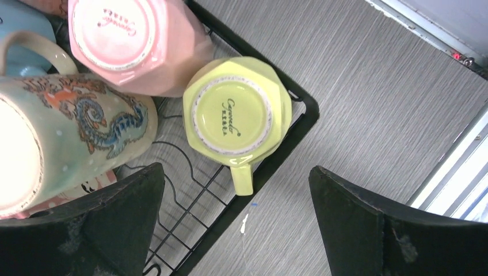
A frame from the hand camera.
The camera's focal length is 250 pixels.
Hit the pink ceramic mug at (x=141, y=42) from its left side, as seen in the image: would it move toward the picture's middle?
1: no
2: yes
2
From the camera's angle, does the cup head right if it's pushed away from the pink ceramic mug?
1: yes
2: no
1
